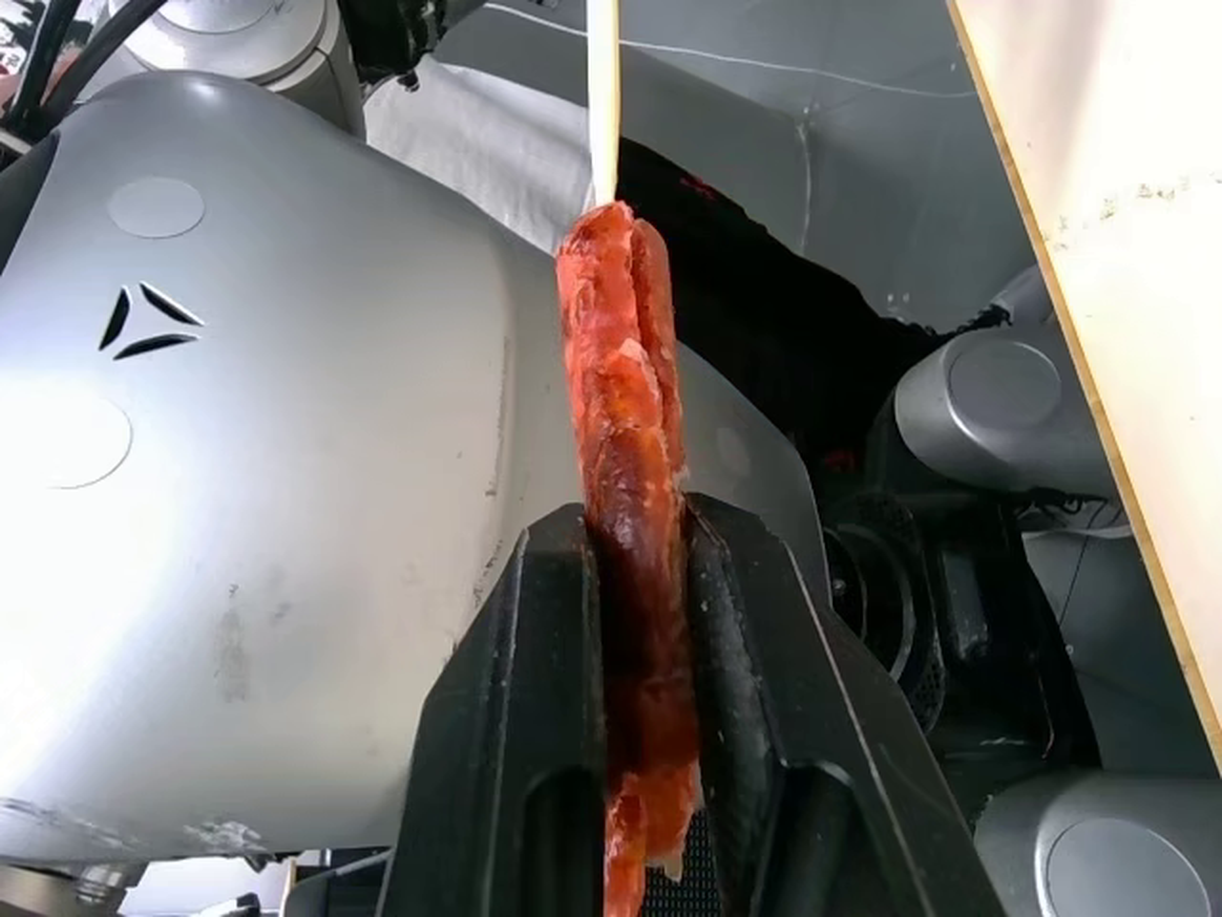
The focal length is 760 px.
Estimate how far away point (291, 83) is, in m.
0.230
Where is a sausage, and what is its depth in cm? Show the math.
Location: (617, 314)
Opposite edges: (609, 205), (657, 861)
Size in pixels = sqrt((657 - 609)**2 + (861 - 205)**2) = 658 px
Real size ~ 8.2 cm
Distance from the camera = focal length * real size / size in pixels = 760 * 8.2 / 658 = 9.5 cm
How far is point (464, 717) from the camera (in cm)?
6.3
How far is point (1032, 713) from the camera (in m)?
0.341
